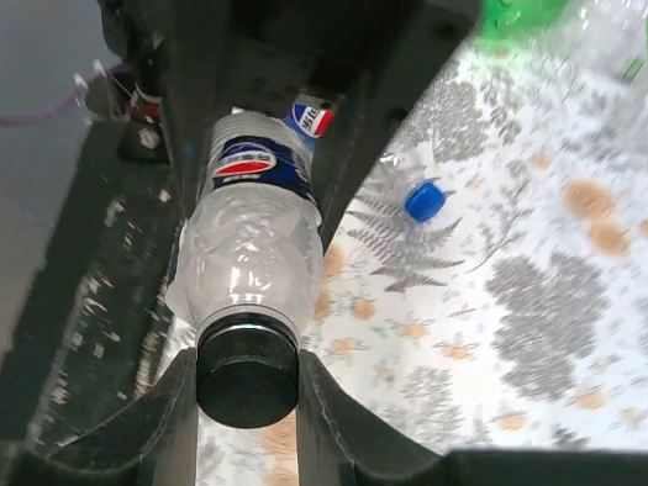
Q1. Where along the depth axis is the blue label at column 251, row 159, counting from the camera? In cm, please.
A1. 19 centimetres.

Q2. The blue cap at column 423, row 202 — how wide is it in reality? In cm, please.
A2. 3 centimetres.

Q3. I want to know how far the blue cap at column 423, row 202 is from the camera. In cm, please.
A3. 38 centimetres.

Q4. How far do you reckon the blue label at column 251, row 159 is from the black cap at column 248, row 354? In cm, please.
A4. 9 centimetres.

